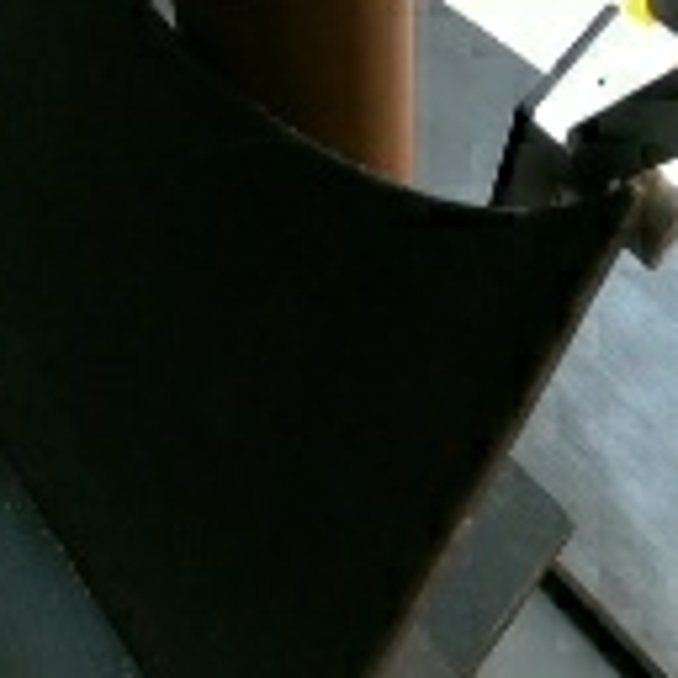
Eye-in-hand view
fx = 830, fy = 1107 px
spatial distance the point at [87, 664] to the point at [521, 505] (cm):
11.3
point-to-point distance the point at [405, 585]–the point at [60, 500] (cm):
5.5
depth order the point at [521, 505] vs the point at [198, 362] - farther:
point at [521, 505]
the point at [55, 373] camera depth (cm):
12.7
the point at [405, 585] or the point at [60, 500] nearer camera:
point at [405, 585]
the point at [331, 92] z-depth (cm):
12.6
